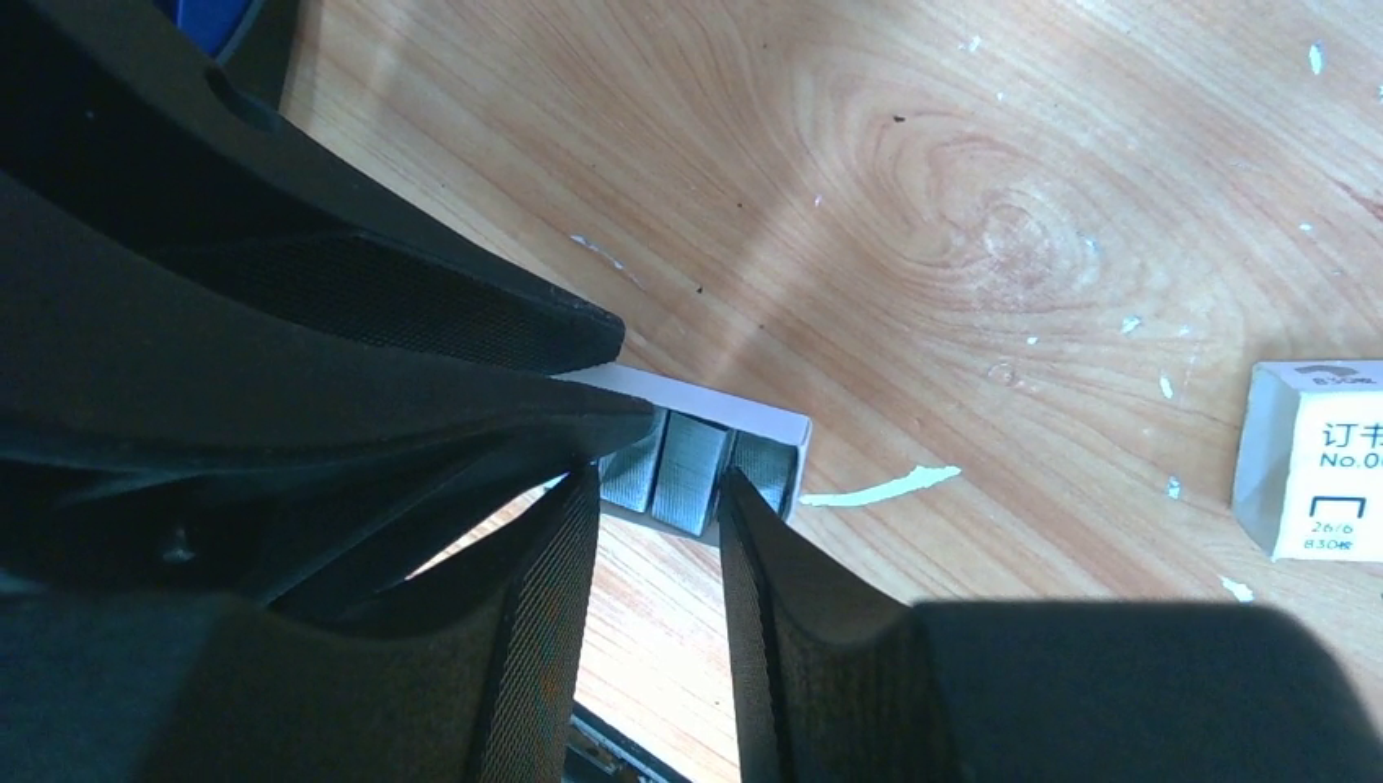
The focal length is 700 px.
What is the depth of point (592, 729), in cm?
20.4
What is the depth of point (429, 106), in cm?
14.5
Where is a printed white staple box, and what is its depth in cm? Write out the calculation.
Location: (1313, 465)
Edge pixels: (1307, 361), (1307, 560)
Span in pixels = 560 - 361 = 199 px
True span ≈ 3.3 cm
Distance from the camera = focal length · true span / span in pixels = 700 · 3.3 / 199 = 11.6 cm
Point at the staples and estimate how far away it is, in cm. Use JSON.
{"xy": [693, 470], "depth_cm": 14.7}
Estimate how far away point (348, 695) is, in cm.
4.6
